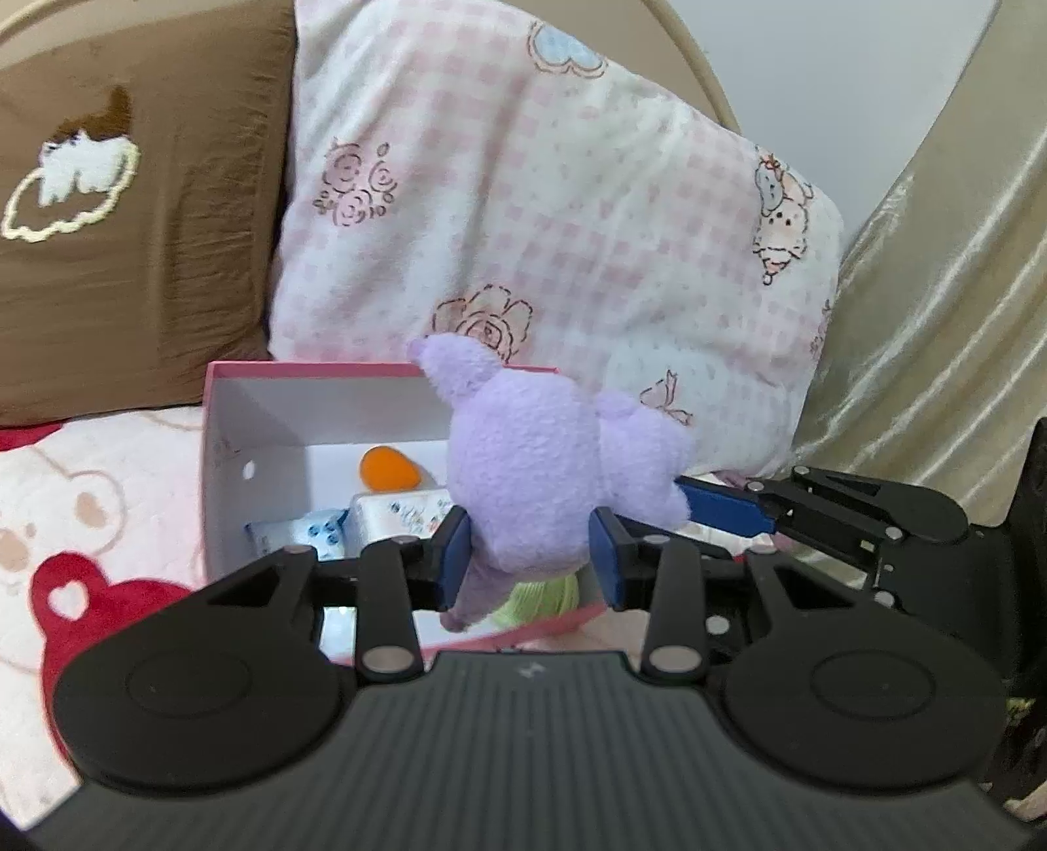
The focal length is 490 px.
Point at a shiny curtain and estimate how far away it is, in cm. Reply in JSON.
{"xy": [930, 328], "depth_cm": 61.9}
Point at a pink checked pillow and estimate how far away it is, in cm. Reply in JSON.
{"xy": [557, 217], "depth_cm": 39.8}
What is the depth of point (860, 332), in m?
0.73
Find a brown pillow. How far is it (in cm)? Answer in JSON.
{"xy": [131, 217], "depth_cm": 25.9}
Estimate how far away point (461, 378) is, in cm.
16.9
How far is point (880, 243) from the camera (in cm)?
68.1
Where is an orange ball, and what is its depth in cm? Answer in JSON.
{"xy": [388, 469], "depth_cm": 37.9}
